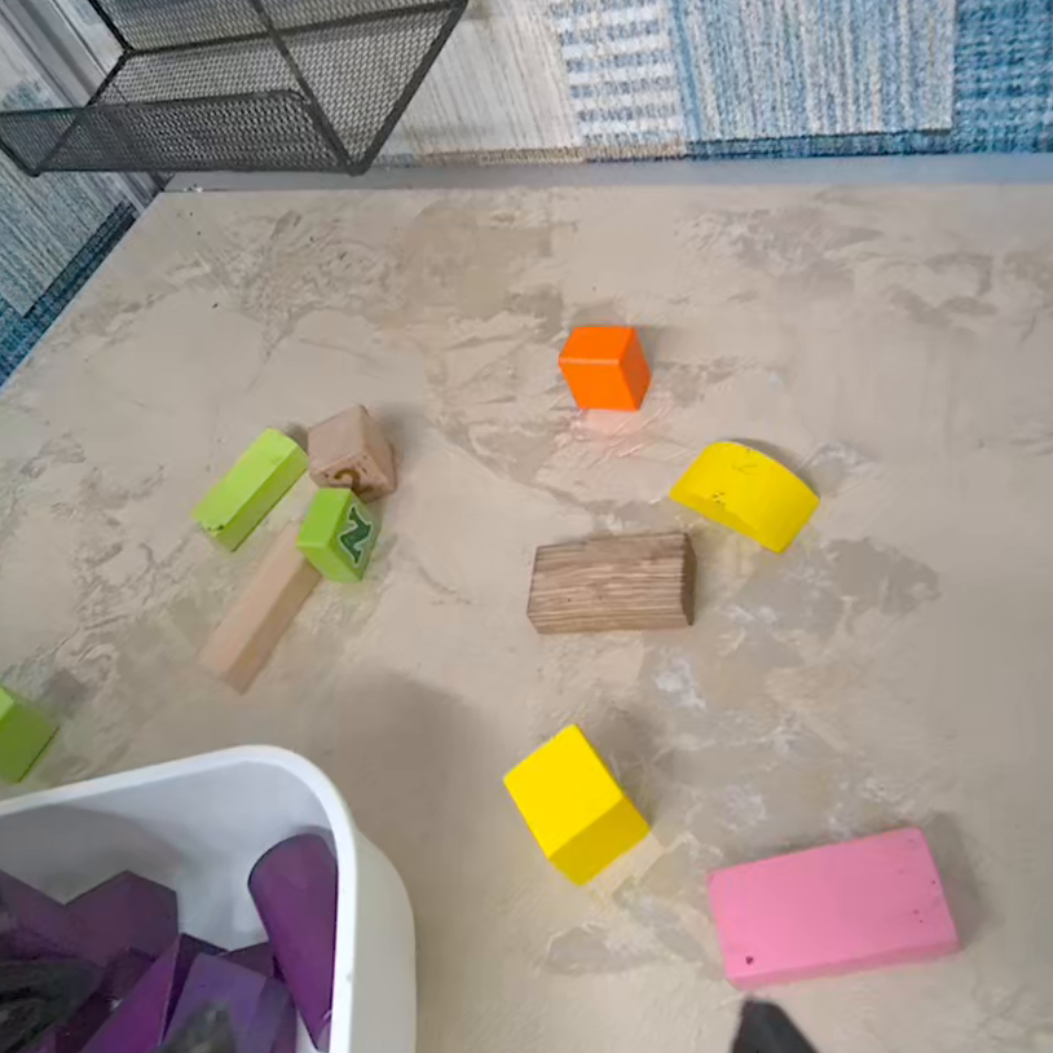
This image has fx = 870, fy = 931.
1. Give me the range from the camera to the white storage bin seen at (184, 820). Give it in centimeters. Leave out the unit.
32
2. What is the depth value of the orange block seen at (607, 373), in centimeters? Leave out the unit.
37
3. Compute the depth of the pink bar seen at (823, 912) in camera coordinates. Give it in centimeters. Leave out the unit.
24
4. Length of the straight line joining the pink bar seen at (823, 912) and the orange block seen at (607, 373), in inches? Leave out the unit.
8
